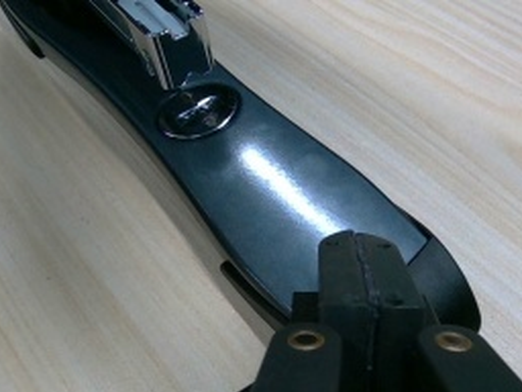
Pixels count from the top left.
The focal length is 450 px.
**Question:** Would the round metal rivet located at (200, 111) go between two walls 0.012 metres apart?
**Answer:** no

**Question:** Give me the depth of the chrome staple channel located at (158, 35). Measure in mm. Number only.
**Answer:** 121

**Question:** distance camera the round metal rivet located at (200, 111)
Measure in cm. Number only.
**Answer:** 14.3

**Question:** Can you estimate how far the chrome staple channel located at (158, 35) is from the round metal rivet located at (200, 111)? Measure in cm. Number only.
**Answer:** 2.7

